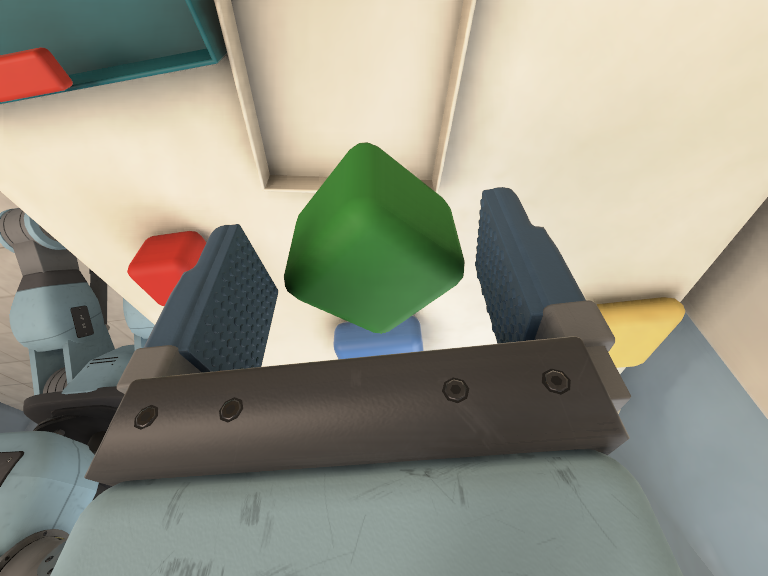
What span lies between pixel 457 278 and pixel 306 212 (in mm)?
73

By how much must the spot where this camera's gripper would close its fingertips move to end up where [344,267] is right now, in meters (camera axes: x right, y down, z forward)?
(-0.008, 0.008, -0.005)

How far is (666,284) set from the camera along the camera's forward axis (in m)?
0.432

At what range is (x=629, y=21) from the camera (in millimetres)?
225

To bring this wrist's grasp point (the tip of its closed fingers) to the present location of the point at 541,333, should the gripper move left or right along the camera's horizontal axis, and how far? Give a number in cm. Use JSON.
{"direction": "right", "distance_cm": 4.4}

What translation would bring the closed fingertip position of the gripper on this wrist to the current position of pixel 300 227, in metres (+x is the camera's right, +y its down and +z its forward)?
(-0.030, -0.011, 0.019)

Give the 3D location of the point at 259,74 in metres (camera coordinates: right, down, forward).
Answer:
(-0.088, -0.151, 0.239)

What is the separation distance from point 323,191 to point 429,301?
65 millimetres

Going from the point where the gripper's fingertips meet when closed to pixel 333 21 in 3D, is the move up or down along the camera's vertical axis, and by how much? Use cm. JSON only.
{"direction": "up", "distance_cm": 15.6}

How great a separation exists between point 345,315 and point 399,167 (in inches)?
2.66

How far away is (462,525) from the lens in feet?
0.158

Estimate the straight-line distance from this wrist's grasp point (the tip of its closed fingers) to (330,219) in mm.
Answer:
18

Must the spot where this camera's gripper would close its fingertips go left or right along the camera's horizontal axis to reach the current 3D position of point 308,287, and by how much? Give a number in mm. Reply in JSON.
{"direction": "left", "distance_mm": 23}

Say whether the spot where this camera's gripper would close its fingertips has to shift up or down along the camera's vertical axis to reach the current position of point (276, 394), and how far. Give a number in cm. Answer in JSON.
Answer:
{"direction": "down", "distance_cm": 3.7}

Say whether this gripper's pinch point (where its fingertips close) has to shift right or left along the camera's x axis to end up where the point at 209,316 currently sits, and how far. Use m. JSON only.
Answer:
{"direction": "left", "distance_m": 0.042}

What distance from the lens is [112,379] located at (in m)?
0.828

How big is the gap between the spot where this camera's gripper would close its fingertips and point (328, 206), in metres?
0.021

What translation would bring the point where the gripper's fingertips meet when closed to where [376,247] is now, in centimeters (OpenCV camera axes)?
(0.4, 0.2, -1.2)

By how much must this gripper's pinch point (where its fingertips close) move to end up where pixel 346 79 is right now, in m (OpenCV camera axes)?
(-0.020, -0.134, 0.112)

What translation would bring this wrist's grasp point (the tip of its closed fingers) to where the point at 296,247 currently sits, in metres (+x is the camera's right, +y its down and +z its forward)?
(-0.030, -0.001, 0.010)
